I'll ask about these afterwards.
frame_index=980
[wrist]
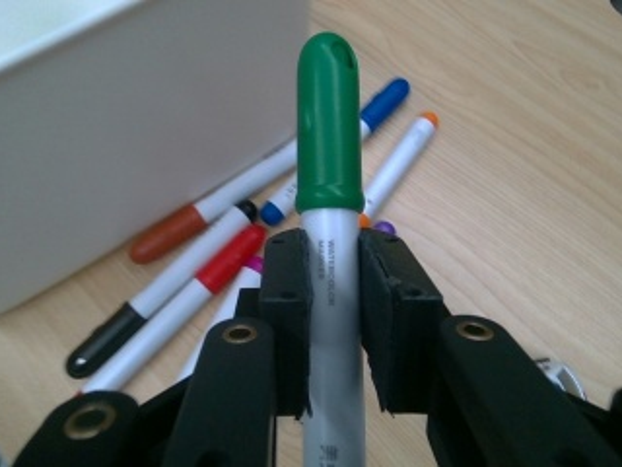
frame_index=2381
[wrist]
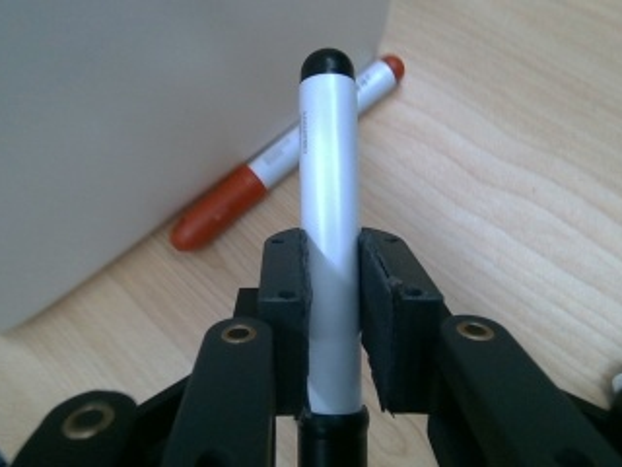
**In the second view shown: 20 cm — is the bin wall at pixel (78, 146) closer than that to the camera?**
yes

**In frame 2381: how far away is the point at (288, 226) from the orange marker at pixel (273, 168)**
roughly 2.7 cm

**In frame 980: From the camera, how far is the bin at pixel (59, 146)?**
roughly 15.4 cm

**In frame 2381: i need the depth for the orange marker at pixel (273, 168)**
roughly 18.4 cm

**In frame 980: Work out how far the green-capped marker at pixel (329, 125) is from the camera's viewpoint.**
roughly 11.5 cm

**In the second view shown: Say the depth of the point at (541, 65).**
roughly 20.6 cm

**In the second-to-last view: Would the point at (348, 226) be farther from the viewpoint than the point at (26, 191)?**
no

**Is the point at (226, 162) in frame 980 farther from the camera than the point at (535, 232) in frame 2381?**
yes

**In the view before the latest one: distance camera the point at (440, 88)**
roughly 29.5 cm

